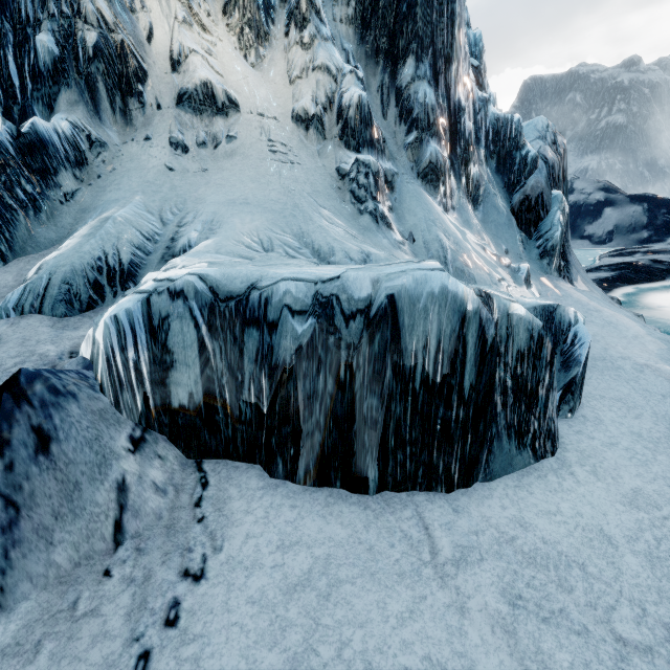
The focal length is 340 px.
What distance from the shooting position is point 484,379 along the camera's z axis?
2.11m

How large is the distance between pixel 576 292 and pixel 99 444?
817 centimetres

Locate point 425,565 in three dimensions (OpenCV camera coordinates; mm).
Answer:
(503, 1282, 1860)

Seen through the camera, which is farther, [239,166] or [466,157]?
[466,157]

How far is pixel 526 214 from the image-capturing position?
7.71 meters

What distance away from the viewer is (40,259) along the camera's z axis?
3047 mm

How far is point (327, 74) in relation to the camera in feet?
18.0

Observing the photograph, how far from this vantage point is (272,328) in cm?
192

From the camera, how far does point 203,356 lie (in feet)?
6.36

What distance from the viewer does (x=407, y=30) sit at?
6230mm

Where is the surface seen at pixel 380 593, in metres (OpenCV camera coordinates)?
(0.23, 1.32, 1.72)

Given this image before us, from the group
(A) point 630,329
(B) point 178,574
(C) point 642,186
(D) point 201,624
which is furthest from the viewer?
(C) point 642,186

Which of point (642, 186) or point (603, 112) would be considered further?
point (603, 112)

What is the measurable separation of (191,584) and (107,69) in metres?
5.60

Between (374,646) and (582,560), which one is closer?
(374,646)

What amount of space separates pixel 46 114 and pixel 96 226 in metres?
2.12

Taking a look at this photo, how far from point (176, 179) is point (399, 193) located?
3442 mm

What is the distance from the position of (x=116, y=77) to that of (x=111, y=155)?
1083 millimetres

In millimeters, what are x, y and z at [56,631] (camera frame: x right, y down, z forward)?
(-1175, 1250, 1411)

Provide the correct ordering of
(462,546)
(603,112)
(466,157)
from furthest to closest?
(603,112)
(466,157)
(462,546)

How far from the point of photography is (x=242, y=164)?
14.8 ft

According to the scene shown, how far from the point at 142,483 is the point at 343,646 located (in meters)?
1.27

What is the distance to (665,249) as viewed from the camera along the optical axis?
67.5ft
